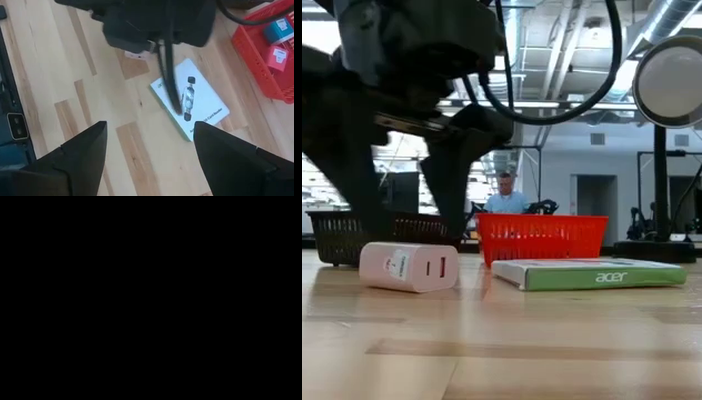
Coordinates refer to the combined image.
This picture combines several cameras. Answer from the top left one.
offset from gripper axis to the blue cube at (279, 29) (millimetres):
243 right; 31 up
the blue cube at (279, 29) ahead of fingertips along the gripper's axis (millimetres):
278
